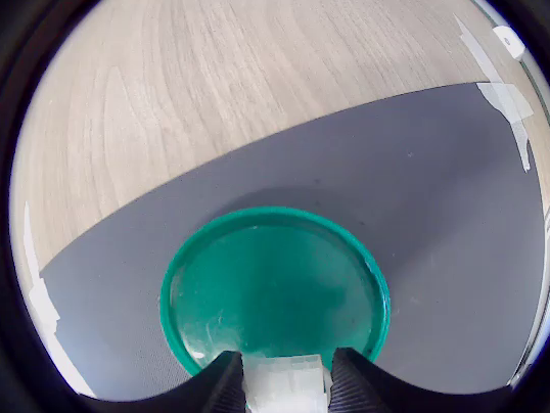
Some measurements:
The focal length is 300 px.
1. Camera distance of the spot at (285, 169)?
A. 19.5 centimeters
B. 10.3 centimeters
B
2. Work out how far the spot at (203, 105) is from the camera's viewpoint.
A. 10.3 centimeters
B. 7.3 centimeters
A
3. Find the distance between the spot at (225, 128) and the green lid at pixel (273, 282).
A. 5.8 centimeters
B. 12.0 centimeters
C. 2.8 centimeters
A
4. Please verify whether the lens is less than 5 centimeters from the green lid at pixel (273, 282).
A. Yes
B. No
B
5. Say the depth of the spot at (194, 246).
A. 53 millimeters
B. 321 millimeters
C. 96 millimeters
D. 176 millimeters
C
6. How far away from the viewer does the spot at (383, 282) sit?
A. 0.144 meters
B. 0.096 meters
B
